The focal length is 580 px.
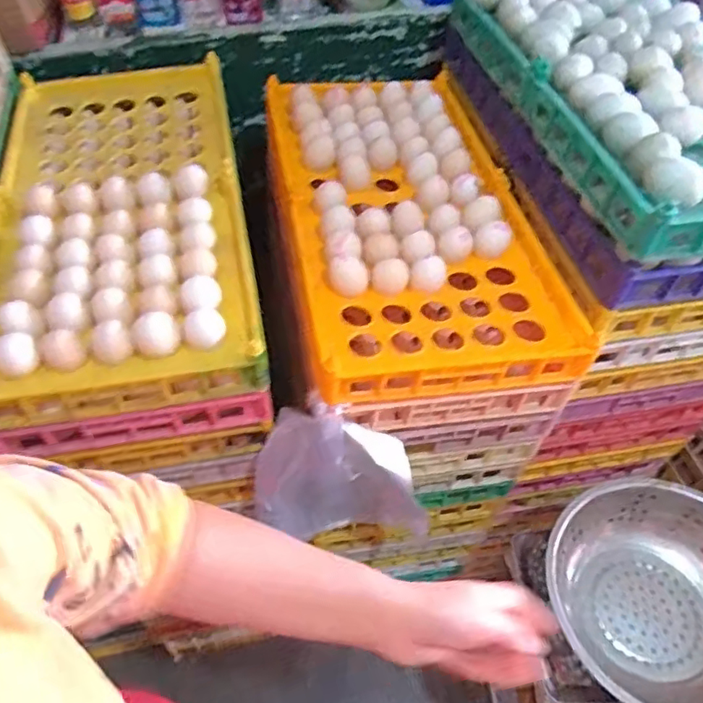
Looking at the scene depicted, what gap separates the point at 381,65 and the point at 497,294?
21.24 inches

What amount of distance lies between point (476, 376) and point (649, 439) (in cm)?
46.1

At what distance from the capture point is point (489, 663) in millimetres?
440

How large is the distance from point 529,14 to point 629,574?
796 millimetres

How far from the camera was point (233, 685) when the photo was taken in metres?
1.12

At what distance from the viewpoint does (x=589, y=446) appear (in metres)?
0.91

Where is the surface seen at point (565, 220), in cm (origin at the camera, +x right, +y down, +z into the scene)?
(25.1, -15.3, 72.8)

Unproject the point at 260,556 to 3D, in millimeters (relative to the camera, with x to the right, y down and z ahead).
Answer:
(-66, 149, 406)

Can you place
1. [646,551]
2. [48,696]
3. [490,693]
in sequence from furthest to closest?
[490,693]
[646,551]
[48,696]

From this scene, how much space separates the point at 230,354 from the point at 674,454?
791 millimetres

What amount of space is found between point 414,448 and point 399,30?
705 millimetres

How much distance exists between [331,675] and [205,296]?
92.4 cm

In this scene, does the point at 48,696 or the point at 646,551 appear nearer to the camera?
the point at 48,696

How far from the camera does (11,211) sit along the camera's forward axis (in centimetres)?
65.2

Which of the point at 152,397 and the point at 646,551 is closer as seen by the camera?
the point at 152,397

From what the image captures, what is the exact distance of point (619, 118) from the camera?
0.66 meters

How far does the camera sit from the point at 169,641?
1.14 meters

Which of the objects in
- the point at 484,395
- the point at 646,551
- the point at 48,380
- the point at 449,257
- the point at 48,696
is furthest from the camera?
the point at 646,551

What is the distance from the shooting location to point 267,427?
0.63 m

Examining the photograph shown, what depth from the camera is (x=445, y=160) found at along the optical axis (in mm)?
829

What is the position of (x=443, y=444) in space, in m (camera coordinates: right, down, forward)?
(0.110, 0.114, 0.709)

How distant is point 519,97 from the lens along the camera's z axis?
0.79m

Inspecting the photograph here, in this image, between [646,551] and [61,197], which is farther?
[646,551]
